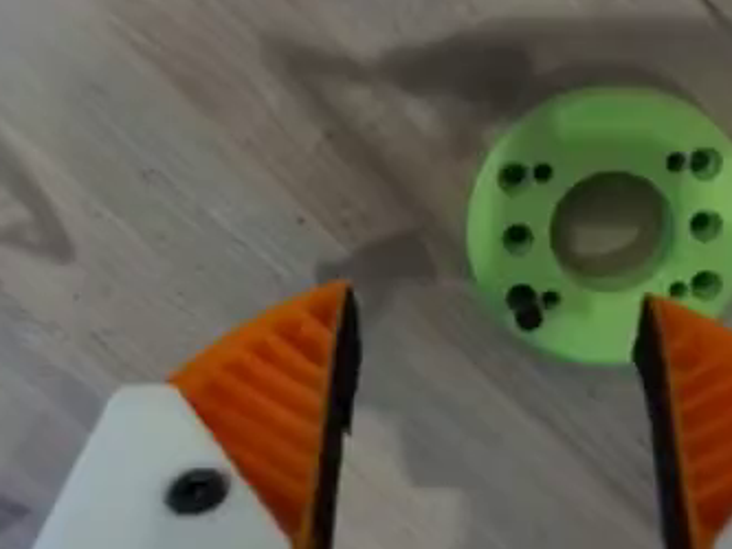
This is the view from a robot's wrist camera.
From the camera, how far is the spot at [170, 5], in m? Reply in plain English. -> About 0.266 m.
Estimate the camera's range to the spot at [555, 310]. Report lengths in m. Reply in plain English. -> Its depth is about 0.247 m.
Find the real distance, not the image one, between the spot at [445, 545] and the spot at [447, 512]. Report lengths in m. Reply in plain English. -> Roughly 0.013 m in a straight line.
I want the one farther from the camera, the spot at [506, 203] or the spot at [445, 545]. Reply in plain English. -> The more distant is the spot at [445, 545].
Depth estimate for the spot at [187, 301], please. Report lengths in m. Reply in plain English. -> Close to 0.284 m.
Tell me how far into the scene the spot at [436, 115] sits, measured from the camera. Report lengths in m. Reply in plain English. -> Its depth is about 0.260 m.
camera to the spot at [447, 512] distance pls
Report lengths in m. Reply in plain English. -> It's roughly 0.287 m from the lens.
